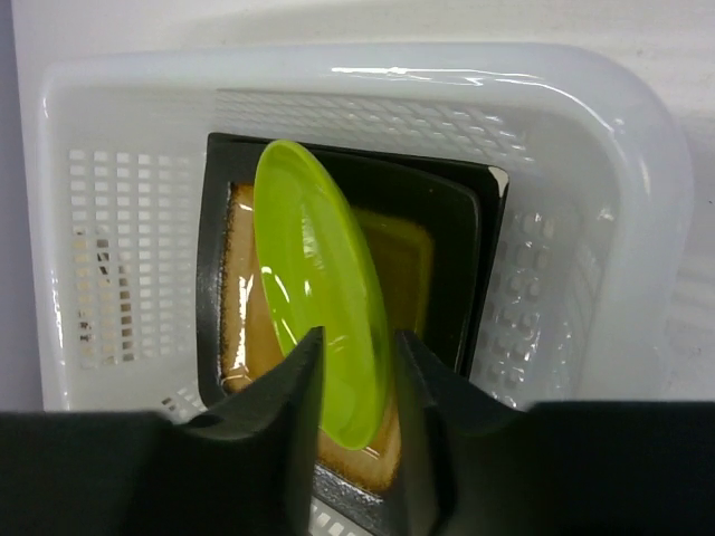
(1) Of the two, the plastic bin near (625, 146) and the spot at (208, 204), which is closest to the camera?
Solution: The plastic bin near (625, 146).
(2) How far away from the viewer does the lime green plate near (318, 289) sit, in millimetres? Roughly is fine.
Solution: 184 mm.
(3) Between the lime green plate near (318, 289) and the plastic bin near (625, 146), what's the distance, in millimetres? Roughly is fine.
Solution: 120 mm.
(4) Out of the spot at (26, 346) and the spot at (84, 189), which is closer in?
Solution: The spot at (84, 189).
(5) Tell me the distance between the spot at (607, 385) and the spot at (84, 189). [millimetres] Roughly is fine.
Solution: 322 mm.
